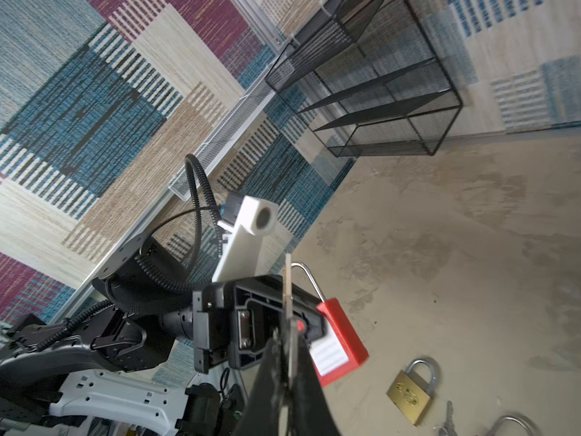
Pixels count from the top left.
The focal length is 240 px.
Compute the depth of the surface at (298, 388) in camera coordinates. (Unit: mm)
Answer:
It's roughly 70 millimetres from the lens.
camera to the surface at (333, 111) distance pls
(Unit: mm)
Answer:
Its depth is about 807 millimetres.
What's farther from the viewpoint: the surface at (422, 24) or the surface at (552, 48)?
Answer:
The surface at (422, 24) is more distant.
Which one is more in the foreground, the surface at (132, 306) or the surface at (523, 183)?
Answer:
Pretty sure it's the surface at (132, 306).
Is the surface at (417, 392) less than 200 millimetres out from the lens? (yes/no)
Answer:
No.
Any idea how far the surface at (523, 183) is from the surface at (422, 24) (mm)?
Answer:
It comes to 318 millimetres.
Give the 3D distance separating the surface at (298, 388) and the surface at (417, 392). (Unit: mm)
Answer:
Best guess: 358 millimetres.
